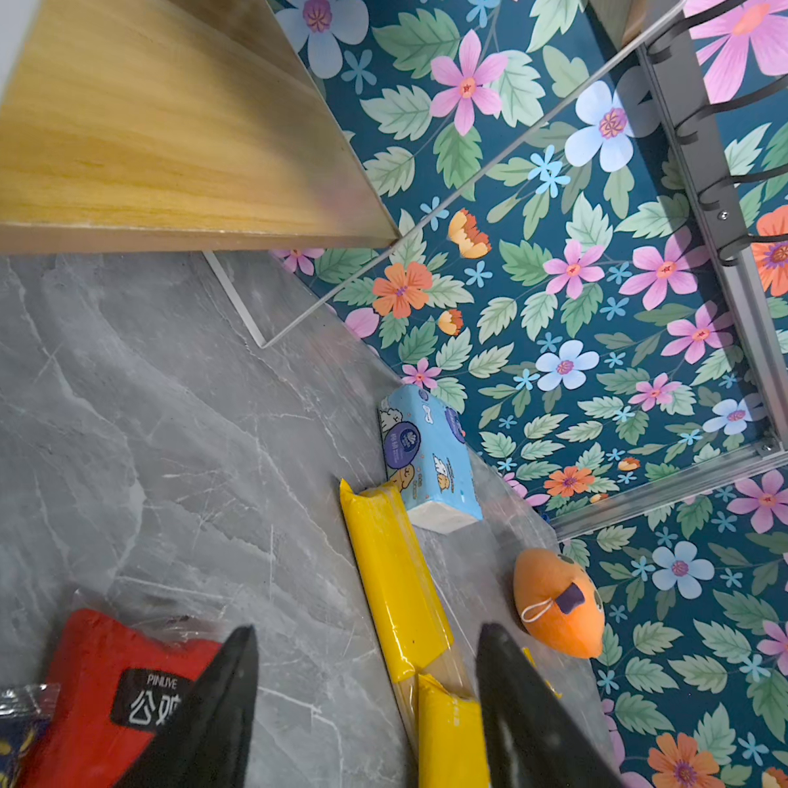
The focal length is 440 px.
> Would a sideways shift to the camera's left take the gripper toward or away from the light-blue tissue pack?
away from
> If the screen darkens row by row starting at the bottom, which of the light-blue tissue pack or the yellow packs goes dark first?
the yellow packs
